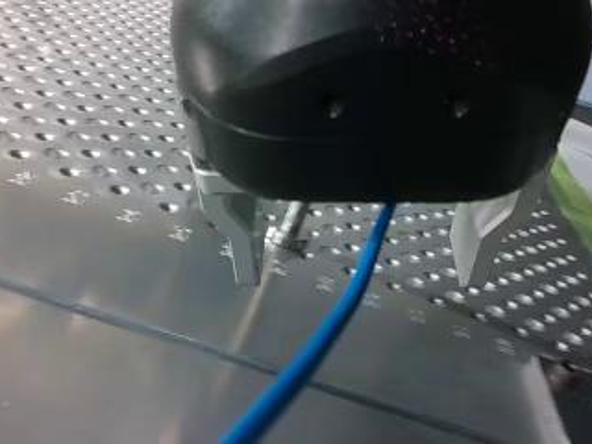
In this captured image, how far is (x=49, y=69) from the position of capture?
12.01 inches

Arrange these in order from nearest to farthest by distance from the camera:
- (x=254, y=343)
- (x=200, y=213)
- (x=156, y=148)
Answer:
(x=254, y=343) → (x=200, y=213) → (x=156, y=148)

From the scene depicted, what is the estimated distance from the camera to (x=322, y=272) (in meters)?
0.228

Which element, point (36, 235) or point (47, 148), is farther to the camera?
point (47, 148)

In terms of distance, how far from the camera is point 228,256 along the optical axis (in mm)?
215

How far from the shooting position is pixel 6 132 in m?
0.236

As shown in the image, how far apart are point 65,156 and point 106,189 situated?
0.027 m

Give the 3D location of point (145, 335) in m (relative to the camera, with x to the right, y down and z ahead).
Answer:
(-0.044, 0.034, 0.167)

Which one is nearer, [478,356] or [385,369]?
[385,369]

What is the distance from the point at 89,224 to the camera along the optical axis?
203 millimetres

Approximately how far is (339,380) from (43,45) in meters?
0.262

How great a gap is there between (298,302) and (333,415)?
5.0 cm

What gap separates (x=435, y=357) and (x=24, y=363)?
0.136 metres

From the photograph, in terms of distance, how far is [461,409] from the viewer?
187 mm

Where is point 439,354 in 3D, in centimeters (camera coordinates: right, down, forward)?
(5.4, 5.0, 20.9)

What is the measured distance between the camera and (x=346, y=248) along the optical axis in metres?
0.254

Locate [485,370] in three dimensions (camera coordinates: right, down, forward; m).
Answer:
(0.072, 0.057, 0.209)

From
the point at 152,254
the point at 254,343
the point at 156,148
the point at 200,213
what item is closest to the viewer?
the point at 254,343

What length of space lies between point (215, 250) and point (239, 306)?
0.102 feet

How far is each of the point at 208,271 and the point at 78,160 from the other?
79 millimetres

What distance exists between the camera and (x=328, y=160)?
0.092m

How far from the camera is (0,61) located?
0.289 meters

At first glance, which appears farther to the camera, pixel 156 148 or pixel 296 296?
pixel 156 148
